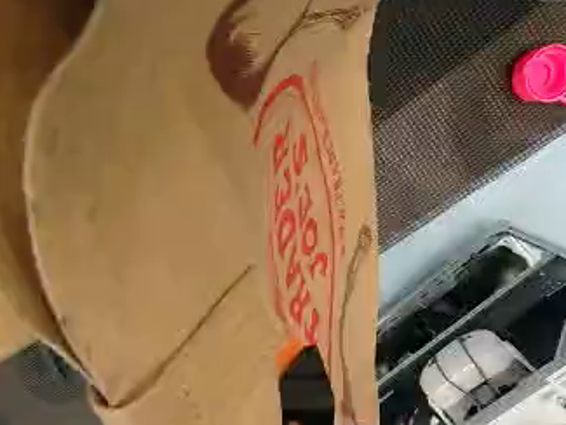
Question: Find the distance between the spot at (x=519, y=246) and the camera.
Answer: It's about 1.105 meters away.

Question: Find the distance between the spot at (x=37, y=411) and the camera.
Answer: It's about 0.550 meters away.

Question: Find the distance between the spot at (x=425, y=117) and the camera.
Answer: It's about 0.462 meters away.

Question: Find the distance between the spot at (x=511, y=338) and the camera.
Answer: It's about 0.807 meters away.

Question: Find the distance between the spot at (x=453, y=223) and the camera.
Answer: It's about 1.142 meters away.

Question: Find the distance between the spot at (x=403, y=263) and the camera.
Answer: It's about 1.166 meters away.

